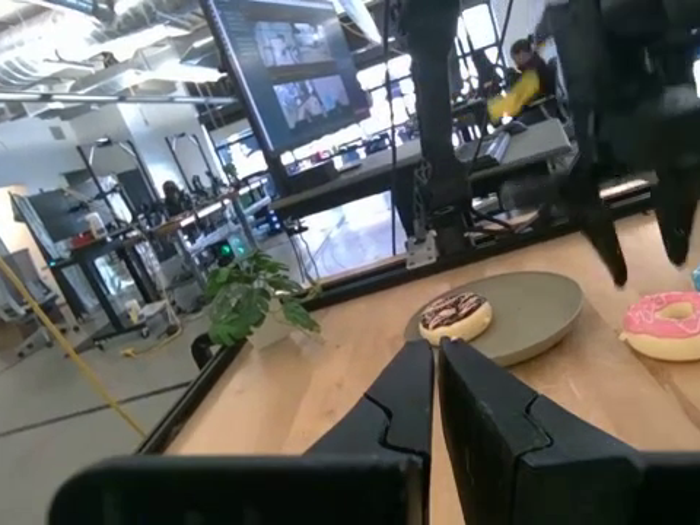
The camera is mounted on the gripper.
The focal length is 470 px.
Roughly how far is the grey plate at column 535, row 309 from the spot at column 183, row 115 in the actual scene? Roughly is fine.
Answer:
461 cm
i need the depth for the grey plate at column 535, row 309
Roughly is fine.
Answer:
50 cm
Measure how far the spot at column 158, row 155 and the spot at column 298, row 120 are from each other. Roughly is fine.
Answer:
359 cm
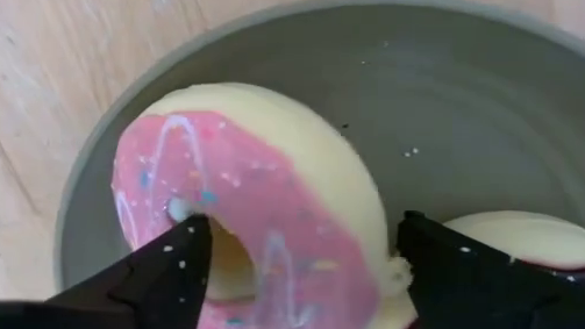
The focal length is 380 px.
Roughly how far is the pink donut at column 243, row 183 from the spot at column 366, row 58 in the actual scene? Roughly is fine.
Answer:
5 cm
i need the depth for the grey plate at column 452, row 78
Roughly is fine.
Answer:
11 cm
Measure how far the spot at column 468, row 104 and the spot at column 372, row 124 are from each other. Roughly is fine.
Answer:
3 cm
